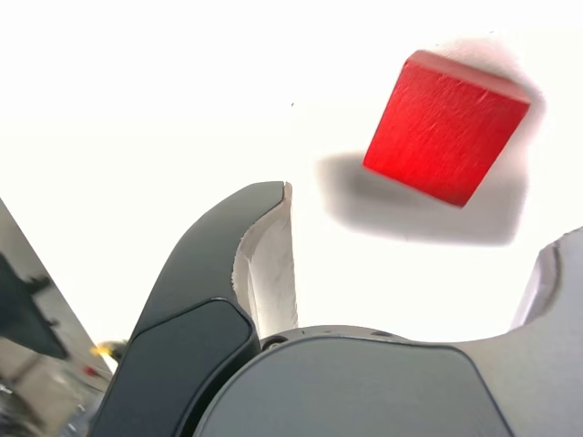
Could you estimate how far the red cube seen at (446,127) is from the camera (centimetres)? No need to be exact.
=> 12
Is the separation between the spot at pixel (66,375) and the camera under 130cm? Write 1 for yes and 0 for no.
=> 0
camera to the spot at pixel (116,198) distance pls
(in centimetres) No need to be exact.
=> 27
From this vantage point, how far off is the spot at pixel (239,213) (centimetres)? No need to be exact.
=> 10
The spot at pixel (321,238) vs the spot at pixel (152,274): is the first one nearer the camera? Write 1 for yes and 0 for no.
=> 1
